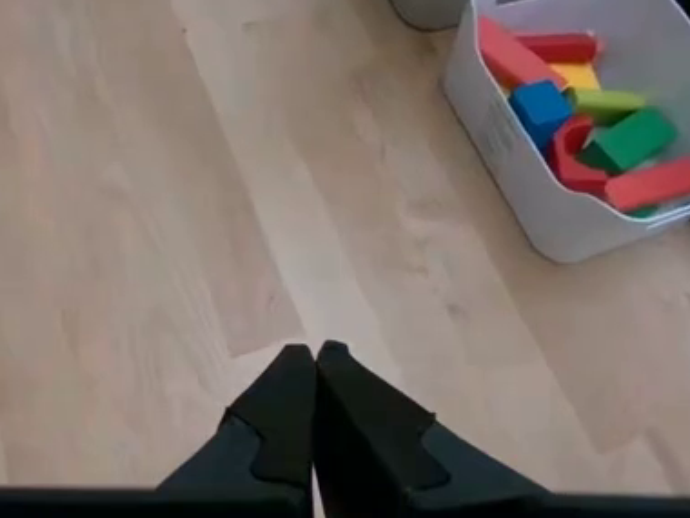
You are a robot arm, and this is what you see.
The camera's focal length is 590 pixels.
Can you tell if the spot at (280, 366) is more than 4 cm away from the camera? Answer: Yes
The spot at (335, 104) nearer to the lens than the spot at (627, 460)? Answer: No
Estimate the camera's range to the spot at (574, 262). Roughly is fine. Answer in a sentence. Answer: Measured from the camera, the spot at (574, 262) is 43 cm away.
